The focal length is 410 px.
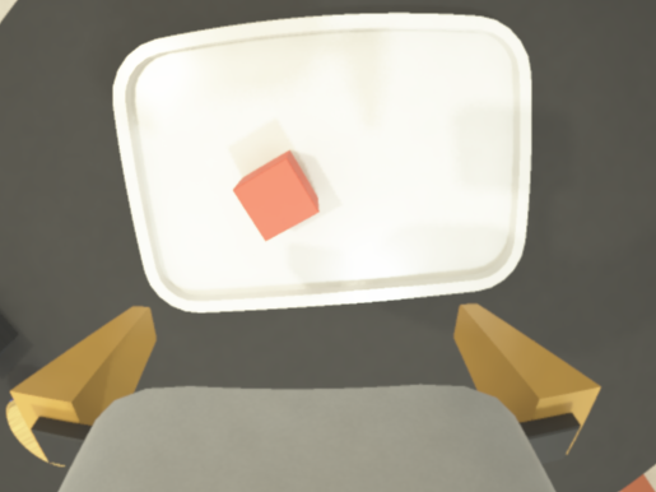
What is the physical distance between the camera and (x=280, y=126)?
0.22 metres

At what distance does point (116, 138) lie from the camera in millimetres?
217

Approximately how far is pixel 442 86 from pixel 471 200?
7.2 centimetres

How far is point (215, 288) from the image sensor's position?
0.25 metres

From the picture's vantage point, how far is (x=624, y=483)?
39.3cm

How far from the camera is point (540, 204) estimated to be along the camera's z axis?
244 millimetres

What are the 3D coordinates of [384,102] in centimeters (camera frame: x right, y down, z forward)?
(3.2, -8.0, 21.6)

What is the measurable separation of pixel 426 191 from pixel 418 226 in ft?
0.07

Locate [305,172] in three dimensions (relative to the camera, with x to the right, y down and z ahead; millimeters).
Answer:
(-13, -42, 228)

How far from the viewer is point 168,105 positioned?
0.687 feet

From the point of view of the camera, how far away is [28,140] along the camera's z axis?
8.33 inches

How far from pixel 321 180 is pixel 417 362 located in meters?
0.15

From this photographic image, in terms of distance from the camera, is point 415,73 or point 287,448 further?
point 415,73

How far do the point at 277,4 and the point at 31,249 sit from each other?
236mm

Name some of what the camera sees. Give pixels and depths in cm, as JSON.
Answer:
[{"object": "cube", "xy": [277, 195], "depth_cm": 19.9}, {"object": "tray", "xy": [362, 138], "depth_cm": 22.2}]

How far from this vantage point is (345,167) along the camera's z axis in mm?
228
